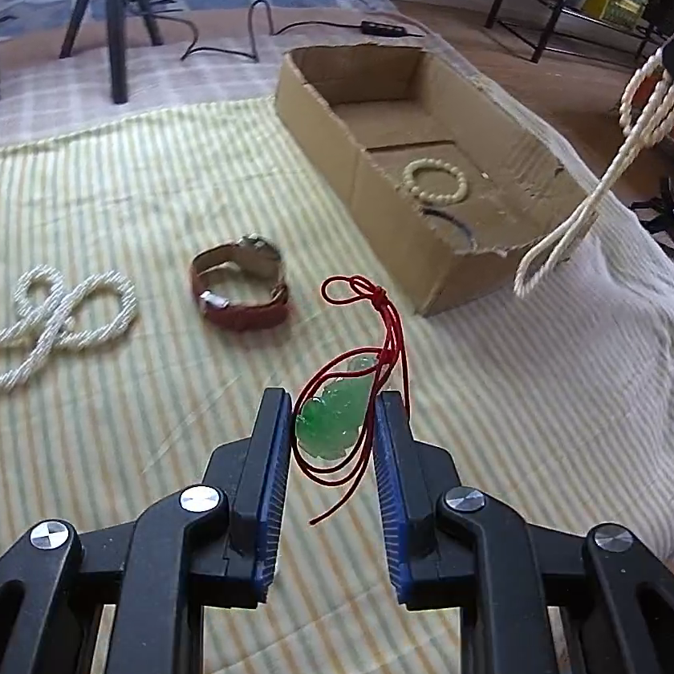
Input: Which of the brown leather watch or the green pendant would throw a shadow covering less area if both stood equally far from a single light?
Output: the green pendant
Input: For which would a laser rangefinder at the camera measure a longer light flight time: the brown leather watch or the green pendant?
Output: the brown leather watch
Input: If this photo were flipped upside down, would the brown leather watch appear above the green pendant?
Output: no
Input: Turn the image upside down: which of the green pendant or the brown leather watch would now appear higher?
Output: the green pendant
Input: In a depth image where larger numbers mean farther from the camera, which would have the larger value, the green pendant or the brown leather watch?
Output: the brown leather watch
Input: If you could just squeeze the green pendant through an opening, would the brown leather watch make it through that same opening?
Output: no
